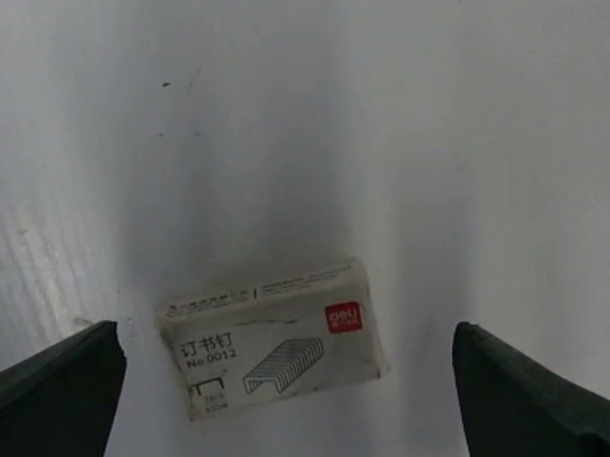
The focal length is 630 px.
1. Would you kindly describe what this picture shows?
A small box of deli staples with a red logo and a drawing of staples lies on a pale surface, with two dark gripper fingertips at the lower edges.
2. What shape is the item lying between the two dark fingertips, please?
A rectangular box
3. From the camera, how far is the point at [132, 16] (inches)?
5.5 inches
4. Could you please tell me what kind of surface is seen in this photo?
A plain, pale grey-white surface
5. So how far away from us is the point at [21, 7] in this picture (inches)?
5.4 inches
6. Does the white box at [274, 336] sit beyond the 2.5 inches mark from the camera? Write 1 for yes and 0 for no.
1
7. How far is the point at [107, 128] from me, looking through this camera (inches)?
5.9 inches
